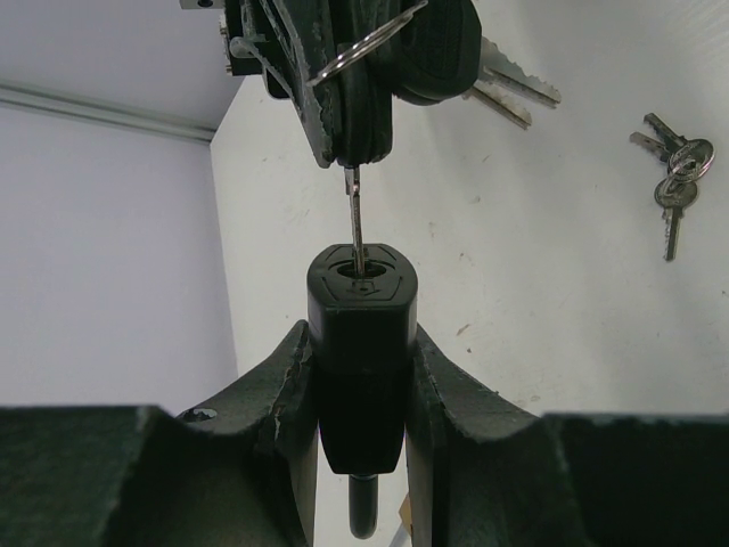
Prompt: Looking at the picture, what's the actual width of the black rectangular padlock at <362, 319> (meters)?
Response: It measures about 0.023 meters.

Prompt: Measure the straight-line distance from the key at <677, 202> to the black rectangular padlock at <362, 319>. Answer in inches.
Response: Around 8.2 inches.

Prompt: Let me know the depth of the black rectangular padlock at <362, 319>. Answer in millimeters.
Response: Somewhere near 101 millimeters.

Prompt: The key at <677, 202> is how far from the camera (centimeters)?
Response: About 22.7 centimeters.

